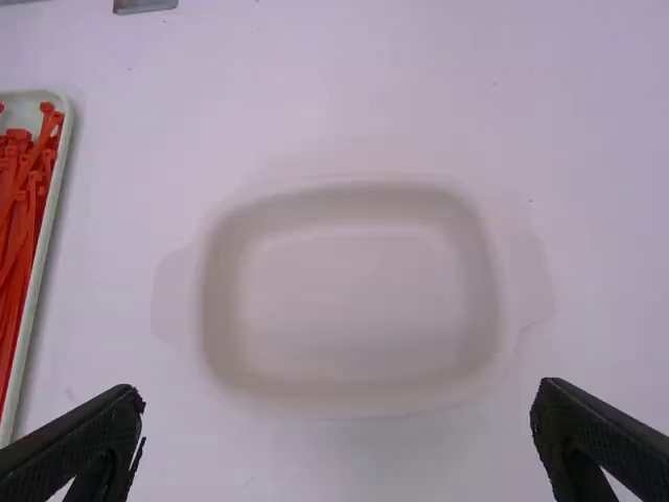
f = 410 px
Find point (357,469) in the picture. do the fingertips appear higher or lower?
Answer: higher
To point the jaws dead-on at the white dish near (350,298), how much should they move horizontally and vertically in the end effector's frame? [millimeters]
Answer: right 9 mm / down 75 mm
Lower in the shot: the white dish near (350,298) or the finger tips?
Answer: the finger tips
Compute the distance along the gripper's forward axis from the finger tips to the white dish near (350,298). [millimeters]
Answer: 167 mm
